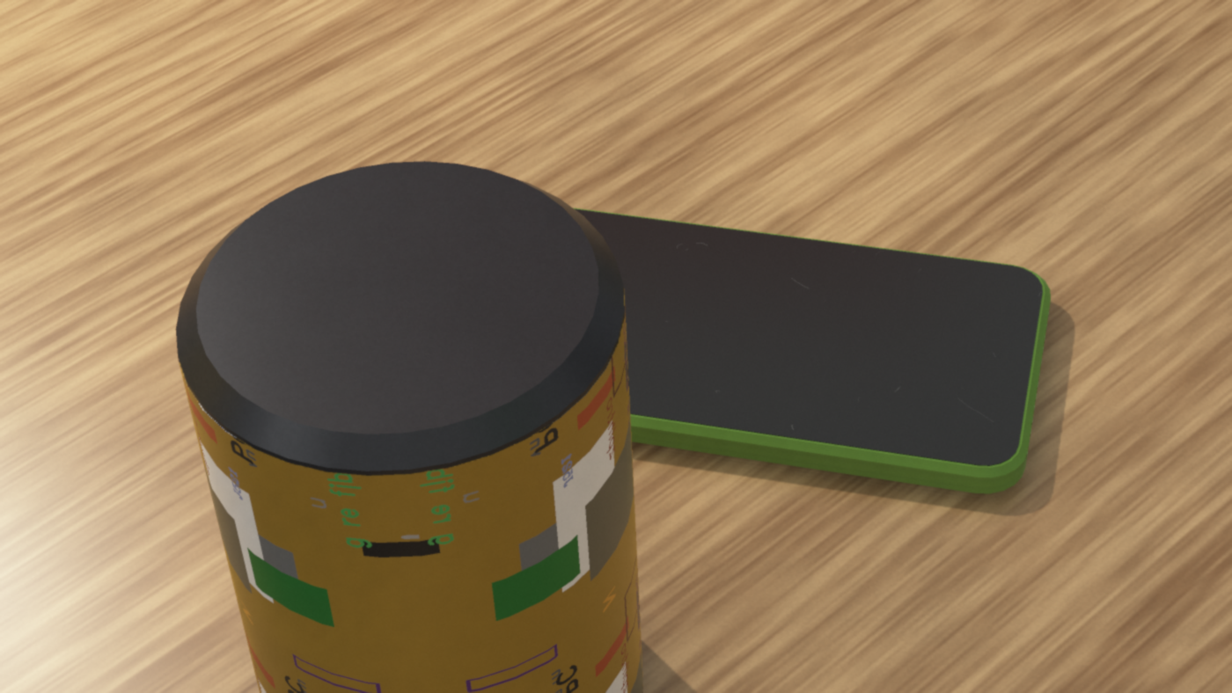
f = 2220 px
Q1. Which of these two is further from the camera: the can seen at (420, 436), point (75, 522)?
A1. Point (75, 522).

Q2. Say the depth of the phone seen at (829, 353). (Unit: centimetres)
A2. Approx. 49.4 cm.

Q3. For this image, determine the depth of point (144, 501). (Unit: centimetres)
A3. Approx. 48.1 cm.

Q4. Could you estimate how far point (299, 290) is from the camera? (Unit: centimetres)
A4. Approx. 36.4 cm.

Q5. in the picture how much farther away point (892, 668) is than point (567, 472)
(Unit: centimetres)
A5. Approx. 8.4 cm.

